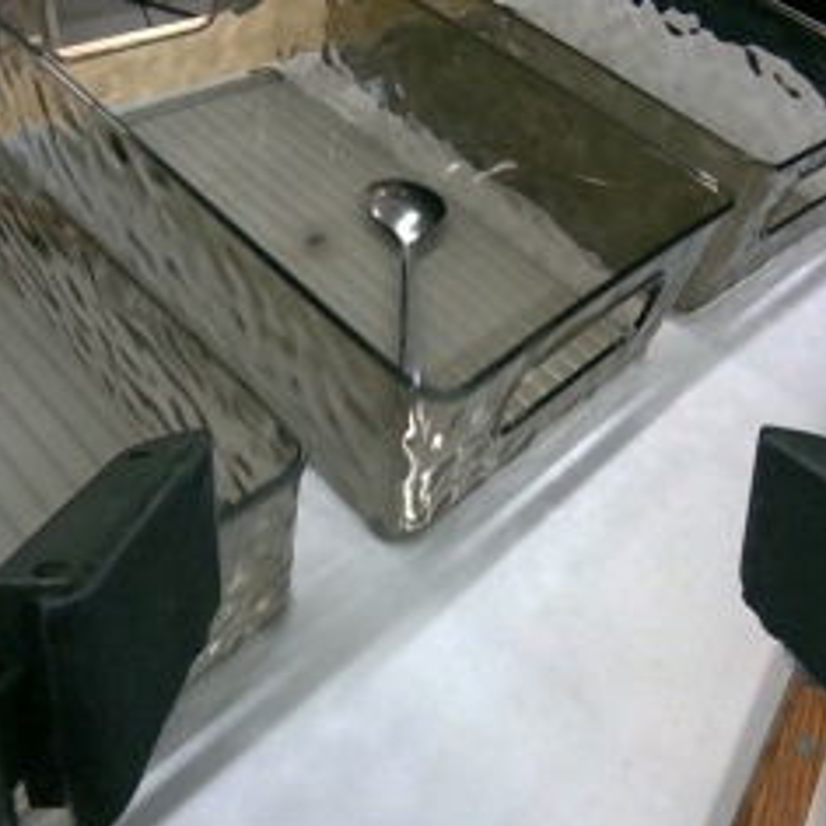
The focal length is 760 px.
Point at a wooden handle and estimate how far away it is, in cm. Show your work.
Position in the image: (792, 757)
Endpoints: (761, 753), (817, 773)
Span in the image = √((817 − 761)² + (773 − 753)²) = 59 px
Real span ≈ 1.5 cm
Depth = focal length × real span / span in the image = 760 × 1.5 / 59 = 19.3 cm
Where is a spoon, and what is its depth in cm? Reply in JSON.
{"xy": [404, 204], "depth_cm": 34.0}
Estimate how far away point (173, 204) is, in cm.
22.8
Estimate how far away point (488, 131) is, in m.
0.331
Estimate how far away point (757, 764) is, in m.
0.210
